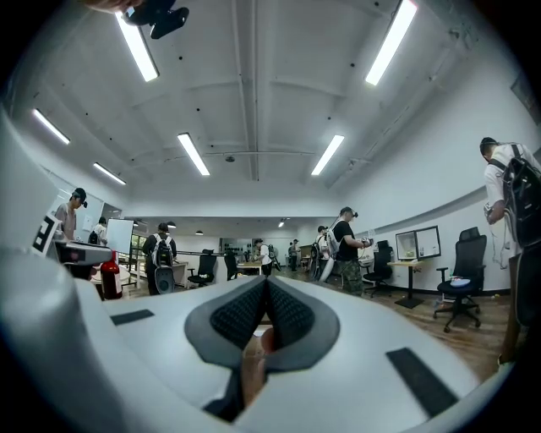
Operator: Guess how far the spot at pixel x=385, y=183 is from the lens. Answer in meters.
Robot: 2.262 m
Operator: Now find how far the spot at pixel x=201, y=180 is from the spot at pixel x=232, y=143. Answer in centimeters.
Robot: 192.5 cm
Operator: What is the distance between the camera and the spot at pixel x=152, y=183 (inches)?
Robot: 151.0 in
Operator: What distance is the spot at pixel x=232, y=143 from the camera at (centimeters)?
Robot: 281.1 cm
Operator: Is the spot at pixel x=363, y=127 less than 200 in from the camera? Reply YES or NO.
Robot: YES
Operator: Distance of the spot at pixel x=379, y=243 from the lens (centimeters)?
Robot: 246.2 cm
